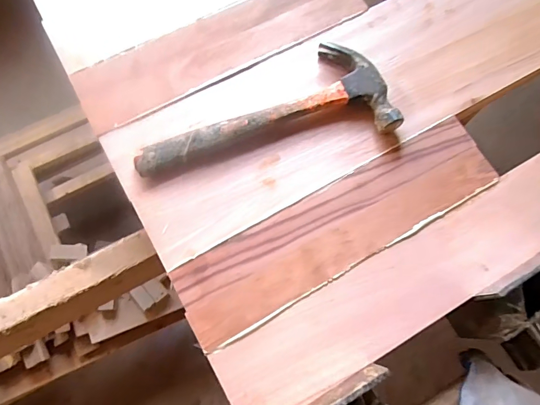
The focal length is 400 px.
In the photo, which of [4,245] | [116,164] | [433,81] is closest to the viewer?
[116,164]

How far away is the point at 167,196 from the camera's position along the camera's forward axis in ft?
1.451

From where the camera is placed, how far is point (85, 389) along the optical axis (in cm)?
116.6

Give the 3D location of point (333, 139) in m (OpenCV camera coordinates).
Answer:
(0.073, -0.073, 0.468)

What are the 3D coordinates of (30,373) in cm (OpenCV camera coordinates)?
(-57.1, 40.8, 96.4)

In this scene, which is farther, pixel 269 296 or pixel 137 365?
pixel 137 365

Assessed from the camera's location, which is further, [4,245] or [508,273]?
[4,245]

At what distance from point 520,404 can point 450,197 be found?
22.5 centimetres

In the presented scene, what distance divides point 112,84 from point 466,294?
45.8 cm

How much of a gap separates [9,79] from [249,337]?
143.5 cm

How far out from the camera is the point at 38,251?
3.357 ft

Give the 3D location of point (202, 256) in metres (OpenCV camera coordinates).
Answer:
(-0.071, 0.057, 0.427)

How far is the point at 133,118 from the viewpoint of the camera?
46.7 centimetres

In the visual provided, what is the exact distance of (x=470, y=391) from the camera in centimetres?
43.6

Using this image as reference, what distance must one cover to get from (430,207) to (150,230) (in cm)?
30.7

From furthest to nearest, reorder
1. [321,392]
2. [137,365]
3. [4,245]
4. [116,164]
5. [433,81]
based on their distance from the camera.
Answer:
[137,365]
[4,245]
[433,81]
[116,164]
[321,392]

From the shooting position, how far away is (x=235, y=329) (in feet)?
1.341

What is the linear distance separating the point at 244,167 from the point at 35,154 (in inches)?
36.62

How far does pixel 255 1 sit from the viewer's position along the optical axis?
52.1 centimetres

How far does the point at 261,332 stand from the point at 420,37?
1.358 ft

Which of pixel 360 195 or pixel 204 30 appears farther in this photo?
pixel 204 30

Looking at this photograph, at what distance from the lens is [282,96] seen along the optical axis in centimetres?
49.4

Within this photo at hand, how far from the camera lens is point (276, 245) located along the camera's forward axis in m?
0.432
